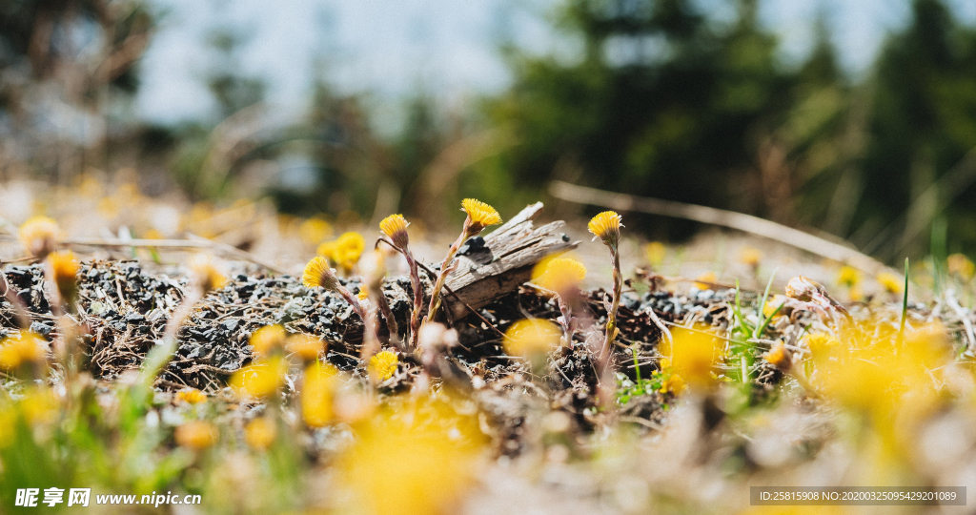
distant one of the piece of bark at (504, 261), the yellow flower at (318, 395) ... The piece of bark
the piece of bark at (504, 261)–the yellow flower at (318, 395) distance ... 16 cm
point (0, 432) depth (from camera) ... 22 cm
